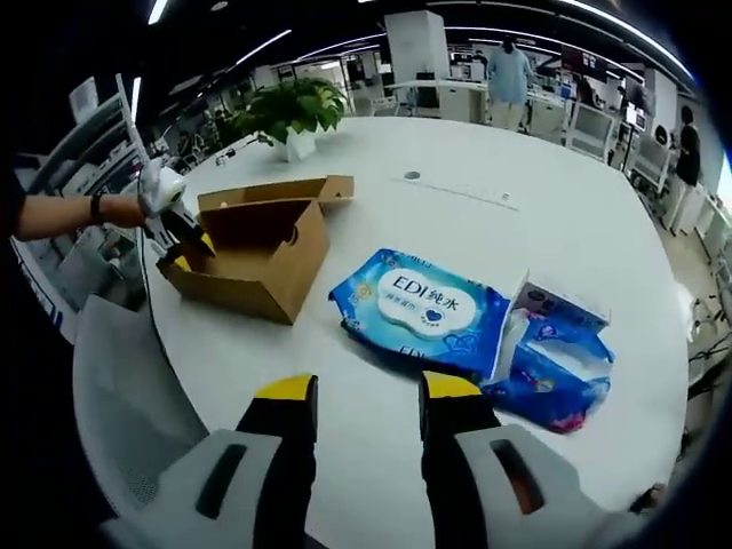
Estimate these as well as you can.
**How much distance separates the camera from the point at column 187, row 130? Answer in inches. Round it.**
147 inches

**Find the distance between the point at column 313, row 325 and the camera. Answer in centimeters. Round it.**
29 centimeters

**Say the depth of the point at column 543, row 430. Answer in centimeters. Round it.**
15 centimeters

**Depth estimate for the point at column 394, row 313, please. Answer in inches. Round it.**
9 inches

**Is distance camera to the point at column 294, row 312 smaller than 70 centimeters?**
Yep

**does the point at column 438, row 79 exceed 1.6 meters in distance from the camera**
Yep

